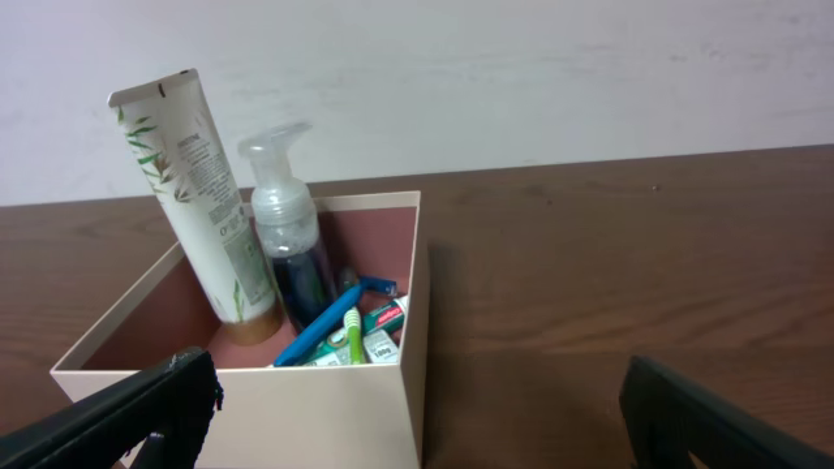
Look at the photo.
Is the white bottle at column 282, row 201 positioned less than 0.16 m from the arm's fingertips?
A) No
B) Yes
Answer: A
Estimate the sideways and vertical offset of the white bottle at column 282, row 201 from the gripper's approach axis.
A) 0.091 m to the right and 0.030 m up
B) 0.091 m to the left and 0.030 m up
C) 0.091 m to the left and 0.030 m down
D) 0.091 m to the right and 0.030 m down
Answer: C
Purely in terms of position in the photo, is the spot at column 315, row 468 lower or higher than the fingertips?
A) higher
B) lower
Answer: B
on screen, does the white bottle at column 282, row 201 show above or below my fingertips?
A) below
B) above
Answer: B
